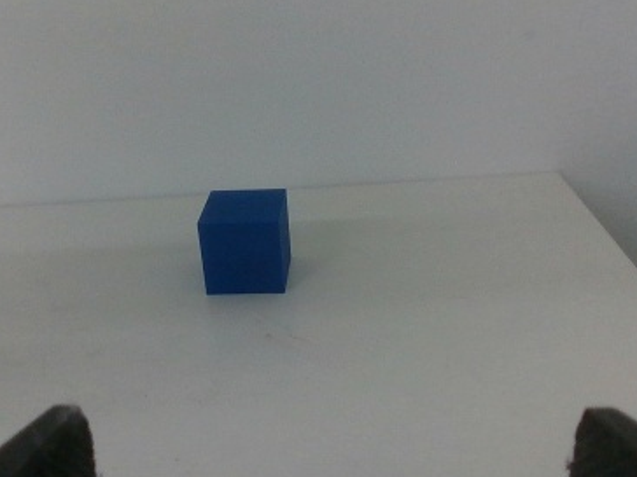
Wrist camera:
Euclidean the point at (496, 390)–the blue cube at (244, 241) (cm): 17.1
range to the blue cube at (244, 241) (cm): 47.3
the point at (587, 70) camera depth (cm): 62.8
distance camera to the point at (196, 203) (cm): 64.1
